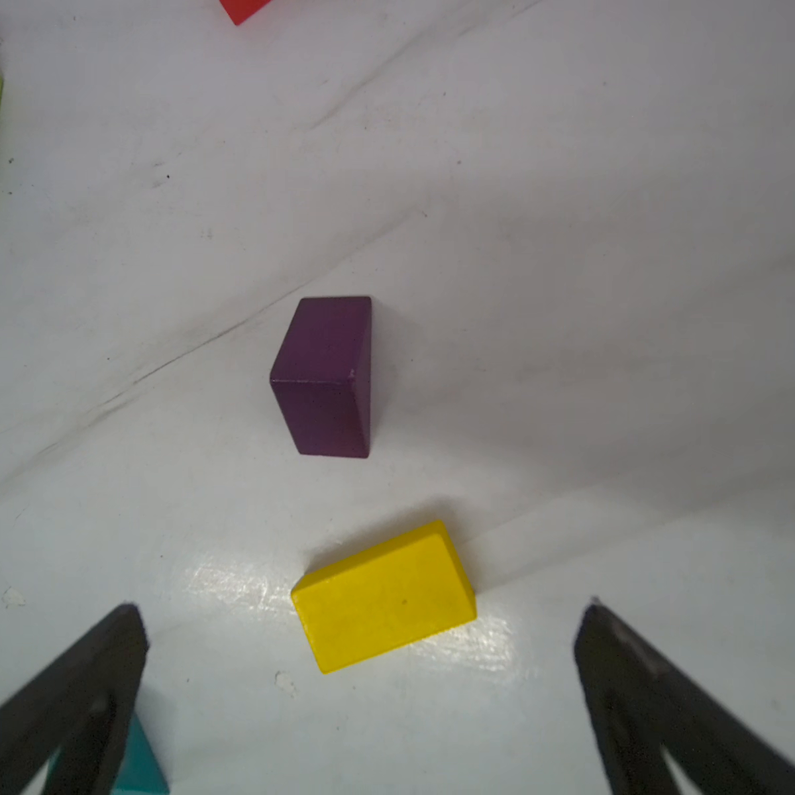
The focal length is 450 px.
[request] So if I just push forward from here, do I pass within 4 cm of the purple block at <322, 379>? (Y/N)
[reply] Y
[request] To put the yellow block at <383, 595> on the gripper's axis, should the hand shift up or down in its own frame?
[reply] Down.
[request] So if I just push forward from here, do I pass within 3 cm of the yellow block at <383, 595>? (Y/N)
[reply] N
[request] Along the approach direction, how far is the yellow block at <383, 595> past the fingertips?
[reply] Approx. 4.5 cm.
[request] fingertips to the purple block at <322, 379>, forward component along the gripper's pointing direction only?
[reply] About 6.7 cm.
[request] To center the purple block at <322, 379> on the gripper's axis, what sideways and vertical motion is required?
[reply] Left 1.0 cm / up 2.2 cm.
